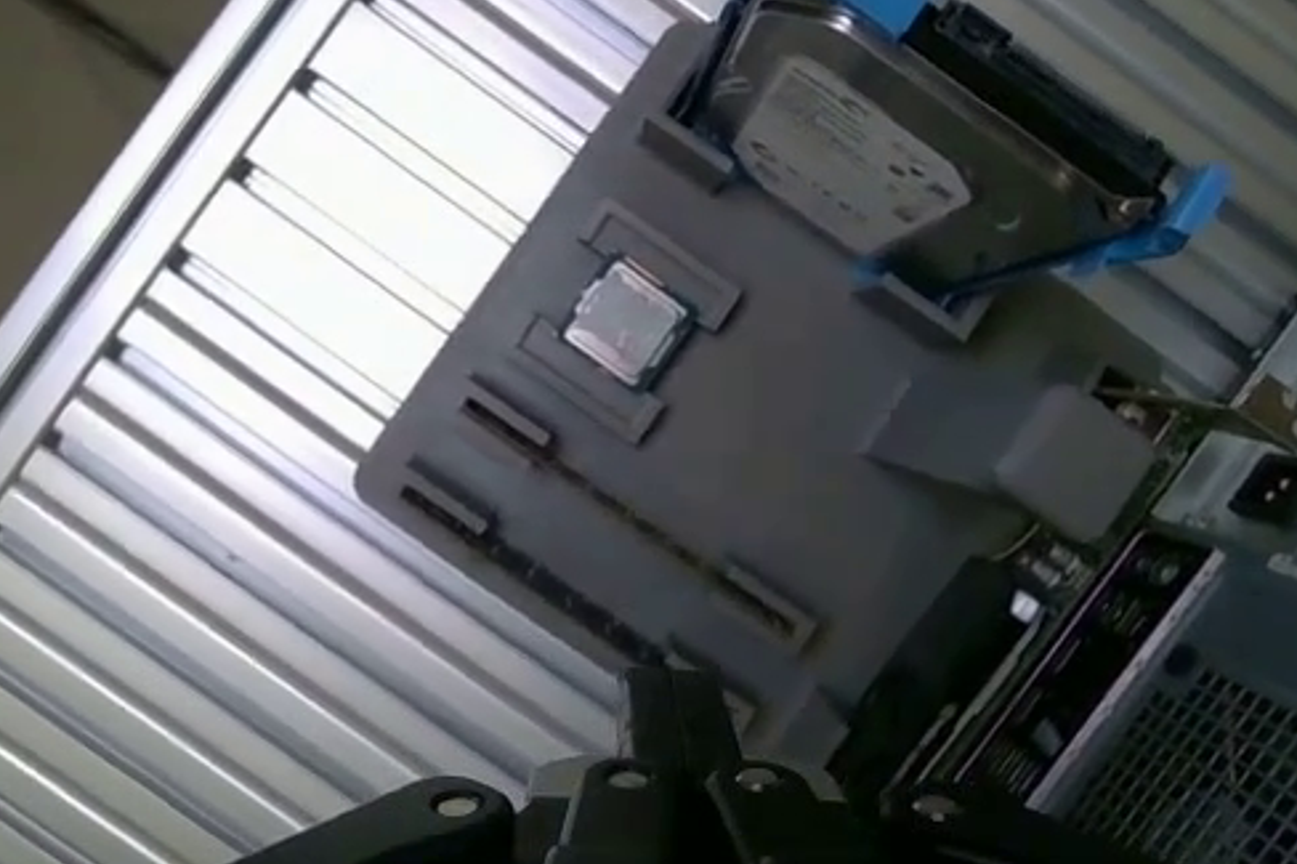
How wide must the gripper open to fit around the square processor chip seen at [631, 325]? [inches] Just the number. 1.4
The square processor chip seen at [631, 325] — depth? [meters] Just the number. 0.359
